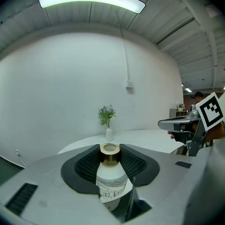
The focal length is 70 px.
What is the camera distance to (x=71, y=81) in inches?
22.41

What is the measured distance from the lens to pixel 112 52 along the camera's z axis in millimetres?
680

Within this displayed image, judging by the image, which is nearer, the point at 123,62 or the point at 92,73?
the point at 92,73

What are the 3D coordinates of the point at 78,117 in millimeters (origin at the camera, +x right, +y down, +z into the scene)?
(-345, 47, 612)

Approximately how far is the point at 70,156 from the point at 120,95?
73.4 cm

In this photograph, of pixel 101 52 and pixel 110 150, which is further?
pixel 101 52

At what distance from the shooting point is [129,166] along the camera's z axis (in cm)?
7.8

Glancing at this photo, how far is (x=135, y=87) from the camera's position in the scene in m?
0.80

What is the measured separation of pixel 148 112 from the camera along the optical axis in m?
0.88

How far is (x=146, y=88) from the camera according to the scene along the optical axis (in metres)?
0.85

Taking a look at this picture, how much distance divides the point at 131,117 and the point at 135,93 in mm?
308

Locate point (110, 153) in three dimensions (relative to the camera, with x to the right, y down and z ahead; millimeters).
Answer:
(-2, 63, 92)

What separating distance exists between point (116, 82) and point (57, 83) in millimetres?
635

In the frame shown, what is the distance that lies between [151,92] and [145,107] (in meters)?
0.27

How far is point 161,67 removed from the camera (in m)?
0.98

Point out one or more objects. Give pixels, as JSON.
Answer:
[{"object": "upright small bottle", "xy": [111, 180]}]

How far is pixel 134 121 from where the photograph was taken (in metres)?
0.82

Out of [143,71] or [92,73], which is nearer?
[92,73]
